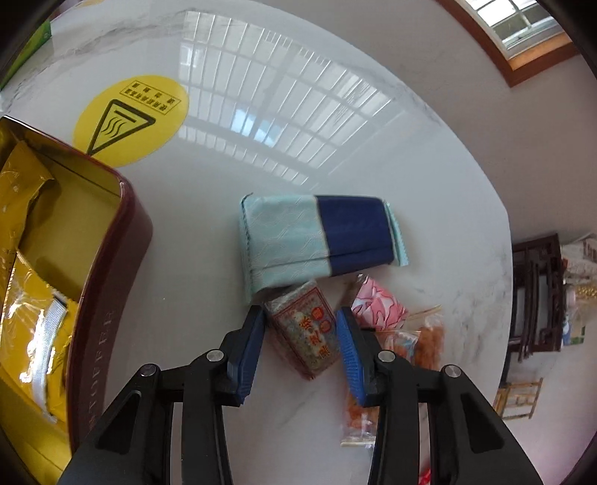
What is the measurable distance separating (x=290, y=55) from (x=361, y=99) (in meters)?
0.10

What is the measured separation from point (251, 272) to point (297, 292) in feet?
0.08

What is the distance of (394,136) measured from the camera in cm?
22.3

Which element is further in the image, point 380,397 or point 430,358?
point 430,358

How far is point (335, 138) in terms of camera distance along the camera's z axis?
181 mm

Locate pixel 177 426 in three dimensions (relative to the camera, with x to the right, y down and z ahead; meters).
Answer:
(-0.073, 0.104, 0.092)

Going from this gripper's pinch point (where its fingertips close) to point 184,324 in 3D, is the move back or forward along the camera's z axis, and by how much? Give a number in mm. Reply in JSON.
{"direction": "back", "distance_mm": 21}

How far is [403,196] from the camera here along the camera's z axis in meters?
0.20

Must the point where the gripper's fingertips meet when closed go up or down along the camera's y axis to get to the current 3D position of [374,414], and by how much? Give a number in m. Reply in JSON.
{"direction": "down", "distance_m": 0.071}

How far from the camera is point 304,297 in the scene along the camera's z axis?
117 millimetres

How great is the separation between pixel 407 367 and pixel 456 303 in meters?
0.21

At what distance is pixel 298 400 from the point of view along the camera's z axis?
0.414 ft

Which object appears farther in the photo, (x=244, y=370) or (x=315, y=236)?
(x=315, y=236)

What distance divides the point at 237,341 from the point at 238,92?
0.593 feet

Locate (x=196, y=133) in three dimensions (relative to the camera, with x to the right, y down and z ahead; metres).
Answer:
(-0.071, -0.082, 0.131)

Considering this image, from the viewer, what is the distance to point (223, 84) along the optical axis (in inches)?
5.76

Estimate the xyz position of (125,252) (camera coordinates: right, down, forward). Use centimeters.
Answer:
(-7.7, 0.0, 8.1)

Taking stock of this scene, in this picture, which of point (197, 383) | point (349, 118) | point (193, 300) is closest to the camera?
point (197, 383)

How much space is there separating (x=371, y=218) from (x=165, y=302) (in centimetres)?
14.0

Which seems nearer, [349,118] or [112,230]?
[112,230]

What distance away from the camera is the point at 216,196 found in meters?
0.13

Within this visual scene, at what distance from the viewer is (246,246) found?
0.379 feet

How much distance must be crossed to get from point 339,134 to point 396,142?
8.4cm

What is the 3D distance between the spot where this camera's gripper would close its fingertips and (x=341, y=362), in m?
0.05

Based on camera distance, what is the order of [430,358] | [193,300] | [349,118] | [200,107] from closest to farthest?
1. [193,300]
2. [200,107]
3. [430,358]
4. [349,118]

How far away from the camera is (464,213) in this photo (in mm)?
265

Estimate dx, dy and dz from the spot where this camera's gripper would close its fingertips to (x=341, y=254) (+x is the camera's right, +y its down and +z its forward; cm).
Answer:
(2.6, -3.3, 0.7)
